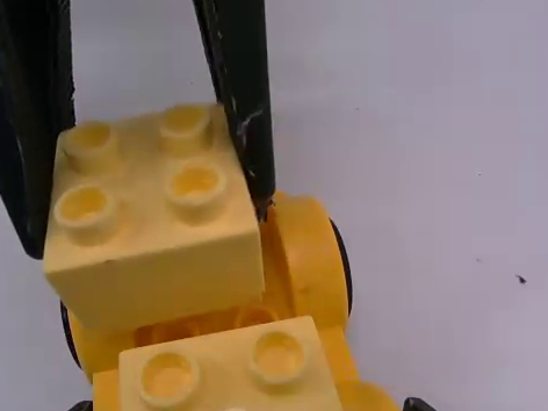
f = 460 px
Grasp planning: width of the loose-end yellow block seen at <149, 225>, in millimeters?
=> The loose-end yellow block seen at <149, 225>: about 31mm.
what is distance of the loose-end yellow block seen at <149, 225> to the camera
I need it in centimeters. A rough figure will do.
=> I'd estimate 7cm.
